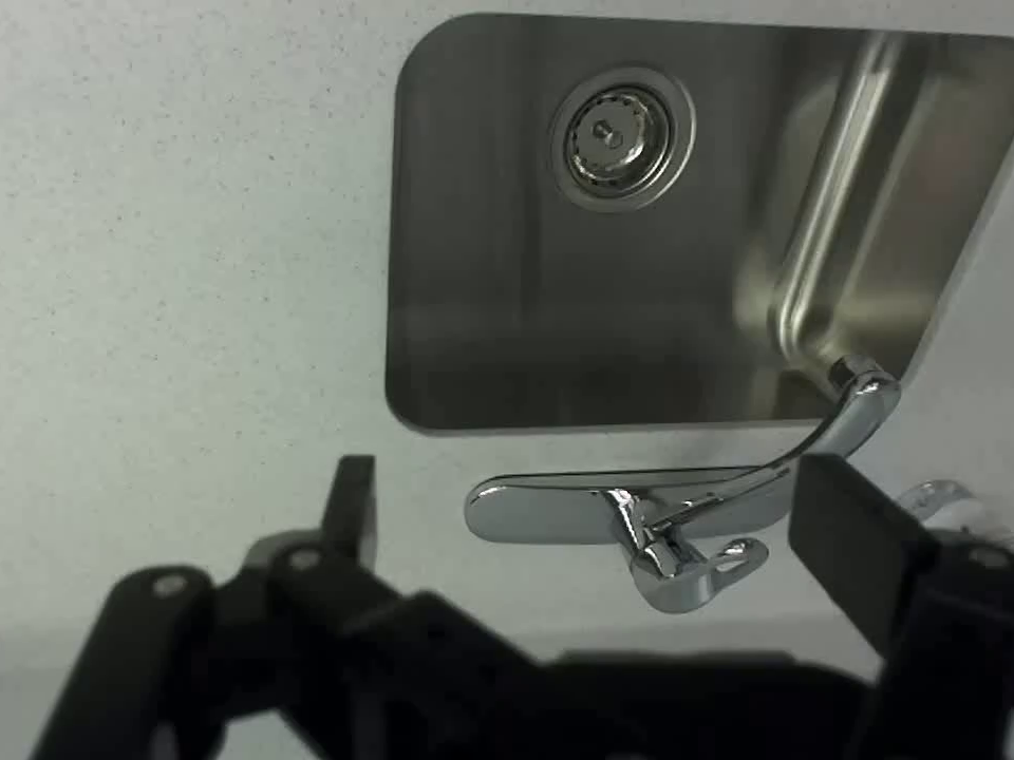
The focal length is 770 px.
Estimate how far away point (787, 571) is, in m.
0.666
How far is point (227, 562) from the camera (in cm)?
58.0
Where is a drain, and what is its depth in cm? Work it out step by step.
Pixel: (622, 138)
Opposite edges: (552, 139), (693, 139)
Apparent span = 693 - 552 = 141 px
Physical span ≈ 11.2 cm
Depth = focal length * physical span / apparent span = 770 * 11.2 / 141 = 61.2 cm
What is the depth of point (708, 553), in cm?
62.7
